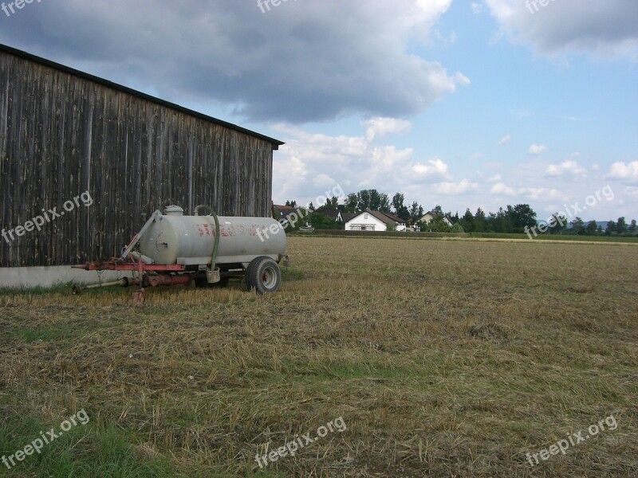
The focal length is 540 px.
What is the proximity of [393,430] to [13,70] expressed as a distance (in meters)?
10.8

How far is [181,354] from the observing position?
6496mm

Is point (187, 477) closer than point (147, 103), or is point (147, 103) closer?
point (187, 477)

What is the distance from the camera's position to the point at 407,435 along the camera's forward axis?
4.31 m

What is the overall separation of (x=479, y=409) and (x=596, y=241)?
69565 millimetres

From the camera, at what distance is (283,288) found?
45.1ft

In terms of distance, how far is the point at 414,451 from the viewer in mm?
4047

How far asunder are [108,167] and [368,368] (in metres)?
9.22

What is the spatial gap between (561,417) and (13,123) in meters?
11.2

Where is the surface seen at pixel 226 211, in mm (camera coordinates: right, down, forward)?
(-2732, -816, 16109)

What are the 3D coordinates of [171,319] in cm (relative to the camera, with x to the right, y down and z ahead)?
(-236, 128, 870)

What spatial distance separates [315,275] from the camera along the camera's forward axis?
710 inches

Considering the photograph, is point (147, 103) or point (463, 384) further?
point (147, 103)

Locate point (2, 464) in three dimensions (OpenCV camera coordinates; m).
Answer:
(-2.21, 1.57, 3.79)

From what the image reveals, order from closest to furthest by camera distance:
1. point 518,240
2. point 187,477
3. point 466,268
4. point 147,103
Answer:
point 187,477, point 147,103, point 466,268, point 518,240

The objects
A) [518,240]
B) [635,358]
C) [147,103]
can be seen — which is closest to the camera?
[635,358]

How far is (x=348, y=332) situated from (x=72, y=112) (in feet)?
27.5

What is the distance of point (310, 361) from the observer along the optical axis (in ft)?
20.7

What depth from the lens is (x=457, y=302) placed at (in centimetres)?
1147

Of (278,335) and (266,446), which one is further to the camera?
(278,335)

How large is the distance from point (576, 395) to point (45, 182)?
10.8 meters

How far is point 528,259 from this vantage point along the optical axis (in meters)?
30.4

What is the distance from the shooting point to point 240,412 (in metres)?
4.68
